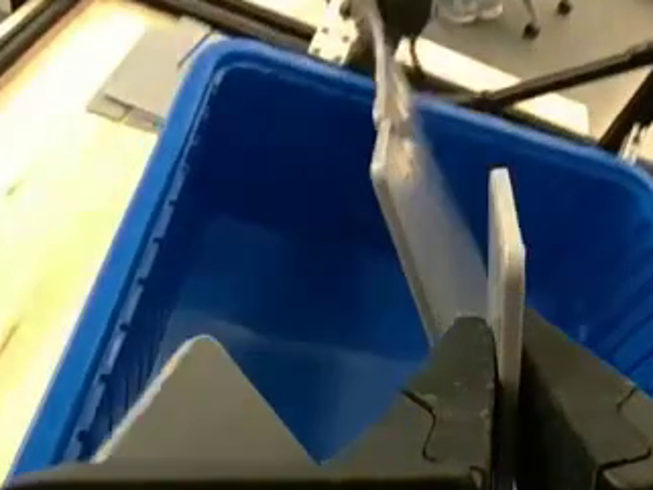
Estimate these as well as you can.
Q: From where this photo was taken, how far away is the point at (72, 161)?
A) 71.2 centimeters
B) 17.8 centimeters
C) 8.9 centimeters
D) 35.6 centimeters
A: A)
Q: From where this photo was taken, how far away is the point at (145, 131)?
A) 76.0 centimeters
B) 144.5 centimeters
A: A)
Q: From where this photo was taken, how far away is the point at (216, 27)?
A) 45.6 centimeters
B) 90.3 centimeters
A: B)
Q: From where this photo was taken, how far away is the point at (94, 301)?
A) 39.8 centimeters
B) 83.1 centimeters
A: A)
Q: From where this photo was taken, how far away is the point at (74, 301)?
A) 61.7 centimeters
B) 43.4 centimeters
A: A)
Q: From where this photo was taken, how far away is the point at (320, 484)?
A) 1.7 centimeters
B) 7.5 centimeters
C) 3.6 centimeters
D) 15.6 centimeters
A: C)
